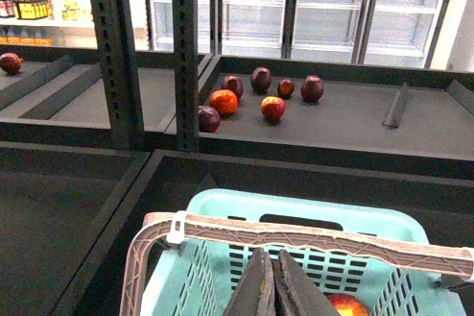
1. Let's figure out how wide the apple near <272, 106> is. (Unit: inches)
2.9 inches
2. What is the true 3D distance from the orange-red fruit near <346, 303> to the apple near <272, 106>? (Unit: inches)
30.9 inches
